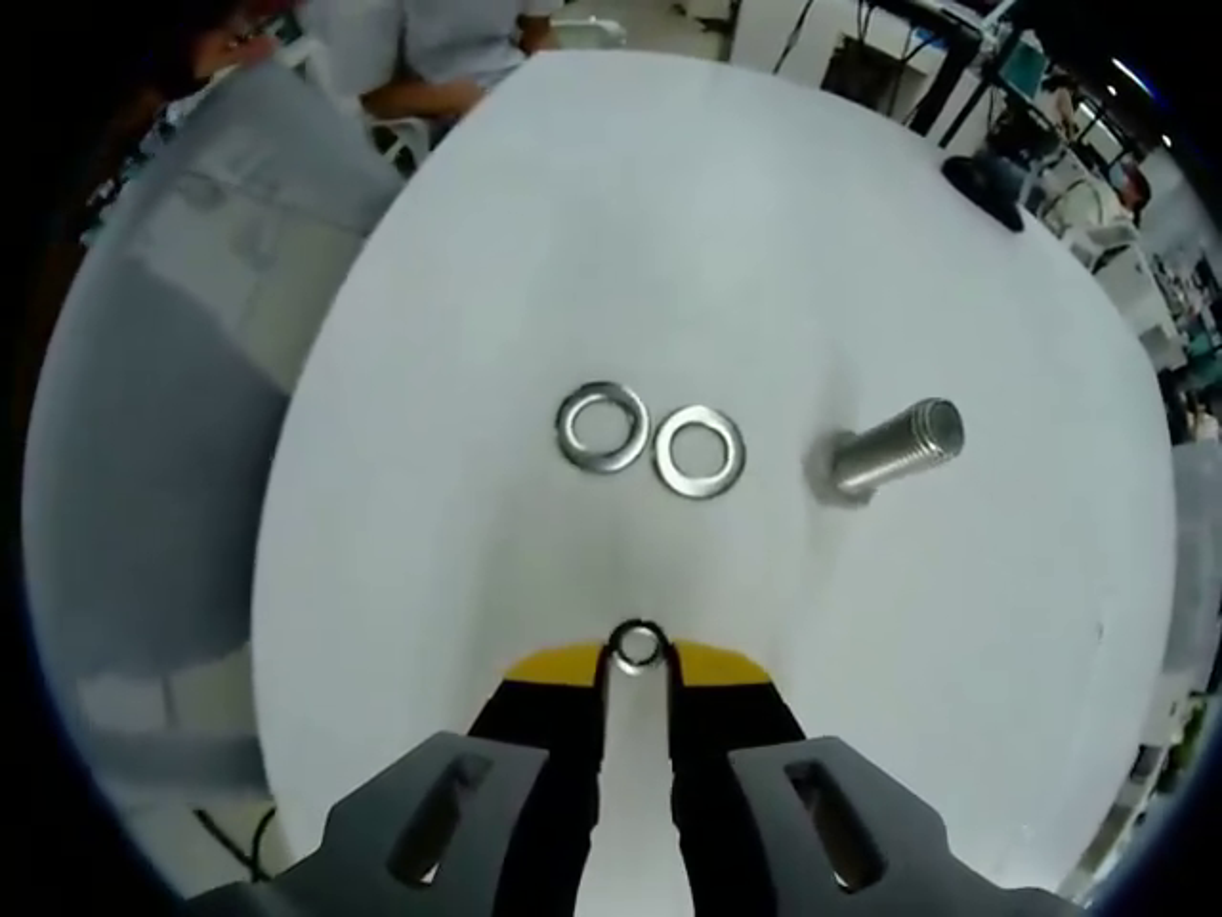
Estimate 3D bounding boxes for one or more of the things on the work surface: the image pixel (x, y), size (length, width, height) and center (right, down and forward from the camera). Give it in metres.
1. silver metal bolt: [927, 434]; [0.020, 0.020, 0.066]; [0.087, 0.001, 0.112] m

